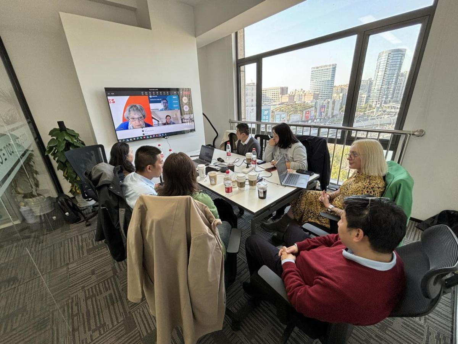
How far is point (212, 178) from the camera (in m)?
1.827
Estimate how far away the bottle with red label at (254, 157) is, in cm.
237.9
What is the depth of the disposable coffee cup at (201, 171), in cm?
203.1
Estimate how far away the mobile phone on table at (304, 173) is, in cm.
200.2
